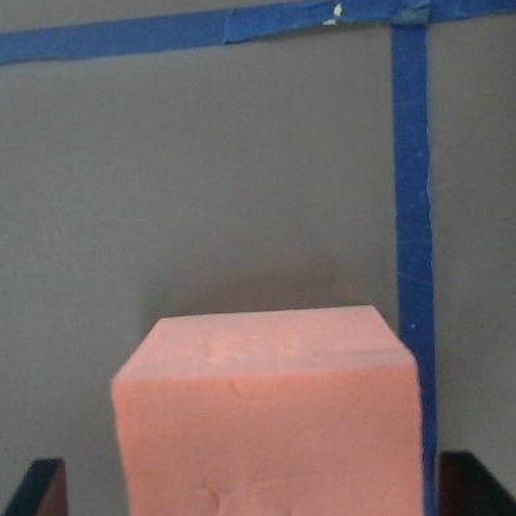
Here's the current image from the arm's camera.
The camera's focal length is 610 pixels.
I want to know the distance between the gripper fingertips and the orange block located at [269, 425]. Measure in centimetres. 4.5
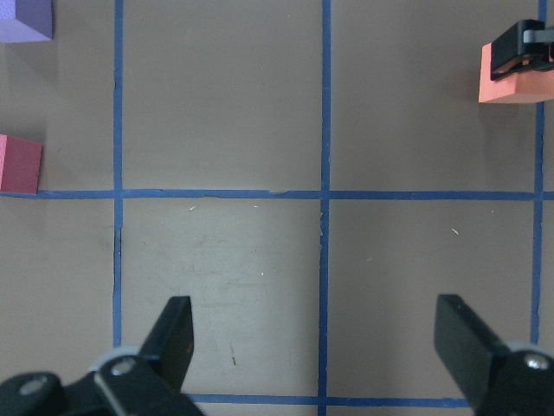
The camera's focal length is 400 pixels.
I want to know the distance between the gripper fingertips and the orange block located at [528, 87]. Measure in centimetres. 35.1
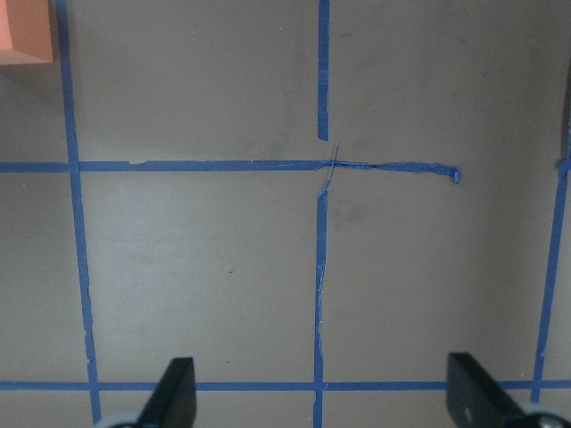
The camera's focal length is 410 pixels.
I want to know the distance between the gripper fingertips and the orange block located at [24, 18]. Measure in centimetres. 36.9
